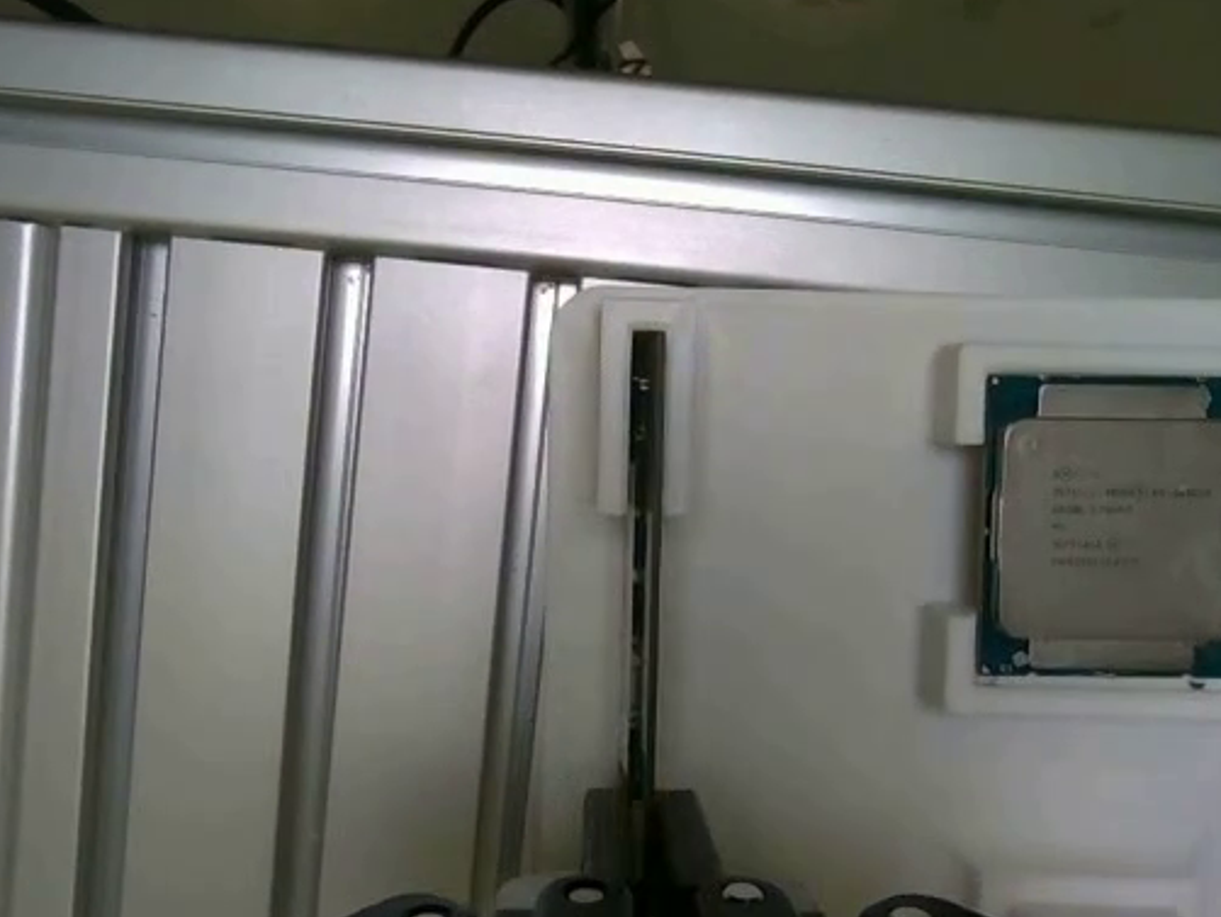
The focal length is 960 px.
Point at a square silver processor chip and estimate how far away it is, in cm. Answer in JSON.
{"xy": [1122, 516], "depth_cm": 15.9}
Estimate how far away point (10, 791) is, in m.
0.188
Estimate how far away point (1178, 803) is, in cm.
17.4
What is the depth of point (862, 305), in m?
0.174
